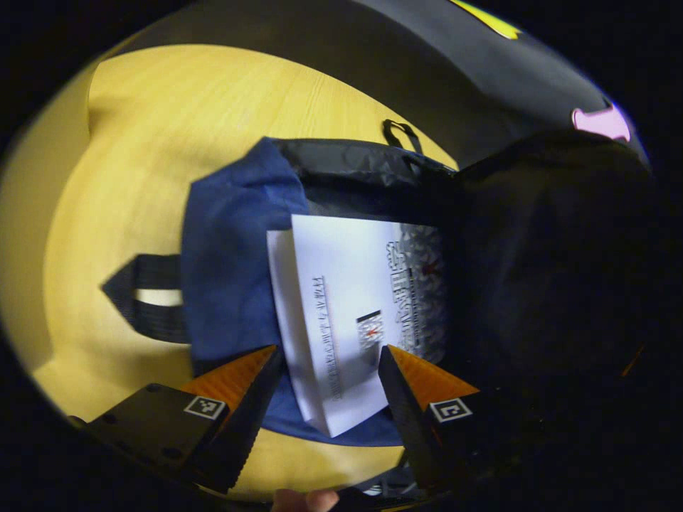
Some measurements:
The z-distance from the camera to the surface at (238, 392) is 3.1in.
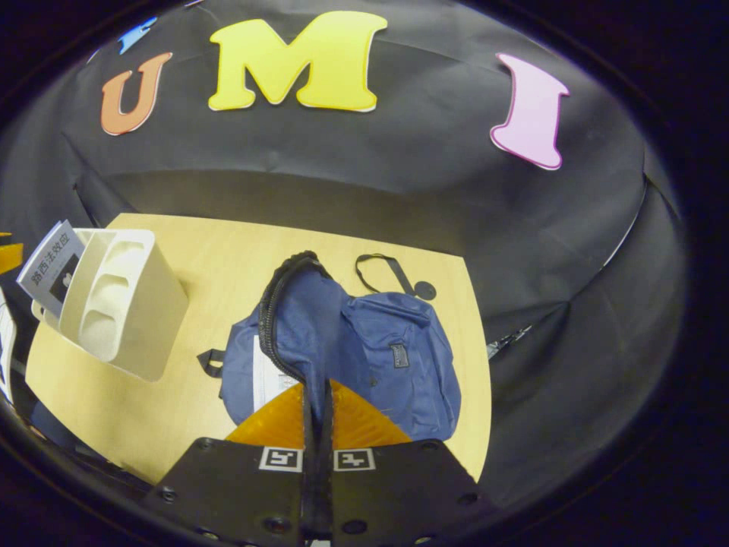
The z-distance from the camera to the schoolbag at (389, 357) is 15.8in.
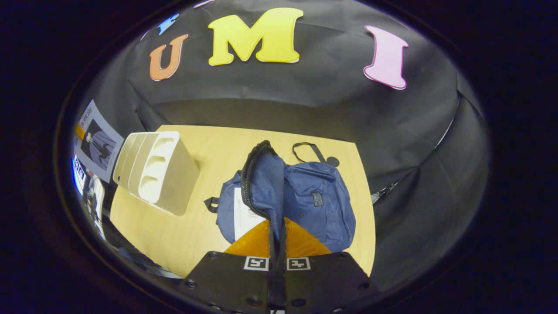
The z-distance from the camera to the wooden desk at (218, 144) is 23.8in.
